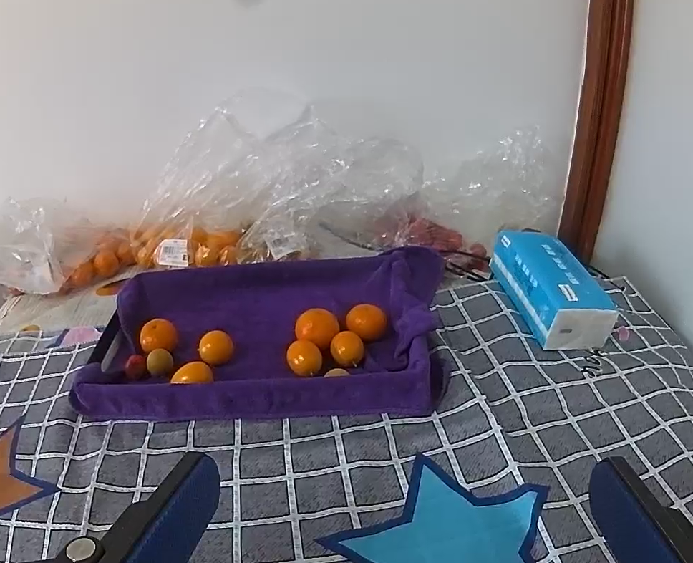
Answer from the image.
The spot at pixel (245, 37) and the spot at pixel (401, 185): distance? Reply in plain English. -> In the real scene, the spot at pixel (245, 37) and the spot at pixel (401, 185) are separated by 32.2 cm, point to point.
the depth at the spot at pixel (474, 10)? Reply in plain English. -> Measured from the camera, the spot at pixel (474, 10) is 54.7 cm away.
Is the separation between the spot at pixel (89, 486) and the camera under 50 cm? -> Yes
how far away is the spot at pixel (328, 12) from the camera in this shot
Reply in plain English. -> The spot at pixel (328, 12) is at a depth of 54.1 cm.
Does the spot at pixel (401, 185) or the spot at pixel (162, 160) sit farther from the camera? Reply in plain English. -> Given the spot at pixel (401, 185) and the spot at pixel (162, 160), the farther one from the lens is the spot at pixel (162, 160).
